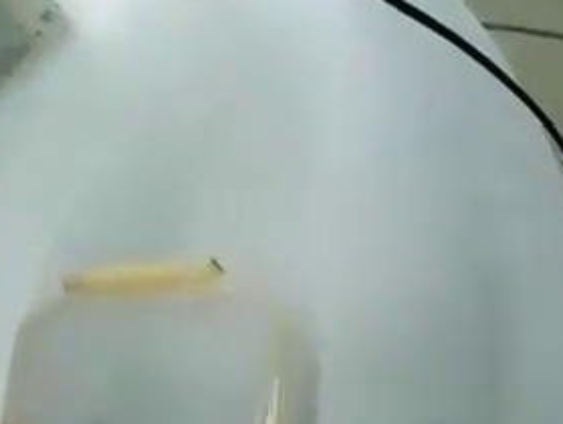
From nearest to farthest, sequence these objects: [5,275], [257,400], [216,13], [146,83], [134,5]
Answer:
[257,400], [5,275], [146,83], [216,13], [134,5]

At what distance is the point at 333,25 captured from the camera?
34.0cm

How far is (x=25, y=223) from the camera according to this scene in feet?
0.931

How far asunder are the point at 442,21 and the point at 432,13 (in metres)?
0.015

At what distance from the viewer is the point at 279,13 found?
0.368 m

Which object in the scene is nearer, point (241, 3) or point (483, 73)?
point (483, 73)

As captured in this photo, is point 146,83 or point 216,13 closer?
point 146,83

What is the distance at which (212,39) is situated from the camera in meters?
0.363

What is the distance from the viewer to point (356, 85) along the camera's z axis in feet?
0.947

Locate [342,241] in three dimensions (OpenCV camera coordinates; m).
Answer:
(0.031, 0.014, 0.220)

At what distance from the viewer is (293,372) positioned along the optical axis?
0.607ft

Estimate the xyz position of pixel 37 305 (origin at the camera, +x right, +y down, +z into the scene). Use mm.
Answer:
(-155, 54, 236)

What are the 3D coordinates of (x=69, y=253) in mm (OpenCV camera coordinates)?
(-137, 22, 254)

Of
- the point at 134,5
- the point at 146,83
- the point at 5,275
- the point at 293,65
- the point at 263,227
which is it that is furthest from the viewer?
the point at 134,5

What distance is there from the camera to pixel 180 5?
427 mm

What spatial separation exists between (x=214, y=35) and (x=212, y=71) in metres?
0.061

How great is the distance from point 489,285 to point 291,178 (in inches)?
4.85

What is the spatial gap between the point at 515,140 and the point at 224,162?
187mm

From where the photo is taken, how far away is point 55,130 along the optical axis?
0.343 metres

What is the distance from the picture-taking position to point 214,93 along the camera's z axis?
313mm

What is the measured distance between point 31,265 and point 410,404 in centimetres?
25.2

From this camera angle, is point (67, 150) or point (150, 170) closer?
point (150, 170)

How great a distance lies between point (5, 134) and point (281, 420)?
0.389 metres
